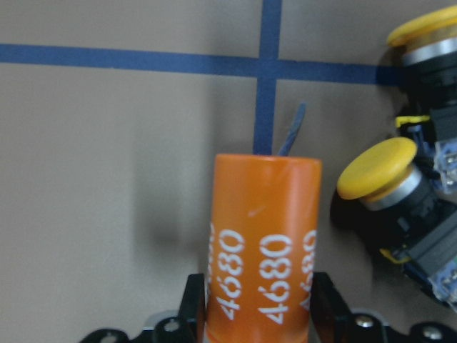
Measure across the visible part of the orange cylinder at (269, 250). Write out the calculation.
Physical size ≈ 3.9 cm
Endpoints: (209, 247), (313, 253)
Size in the image = √((313 − 209)² + (253 − 247)²) = 104 px
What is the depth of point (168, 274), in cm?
17.5
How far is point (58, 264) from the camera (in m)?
0.175
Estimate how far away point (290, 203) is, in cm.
11.3
